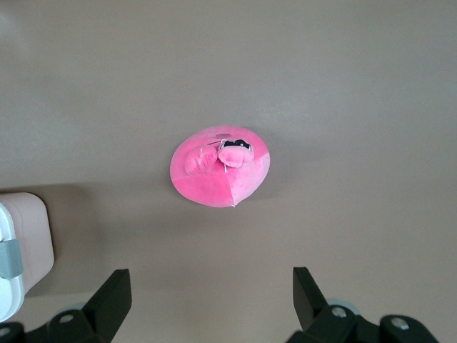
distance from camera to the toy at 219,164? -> Looks like 43.7 cm.
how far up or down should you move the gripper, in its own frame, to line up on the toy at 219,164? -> Move the gripper 4.0 cm up.
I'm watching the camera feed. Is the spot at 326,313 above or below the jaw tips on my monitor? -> The spot at 326,313 appears below the jaw tips in the image.
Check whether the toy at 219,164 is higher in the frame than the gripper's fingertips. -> Yep.
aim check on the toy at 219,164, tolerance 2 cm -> nope
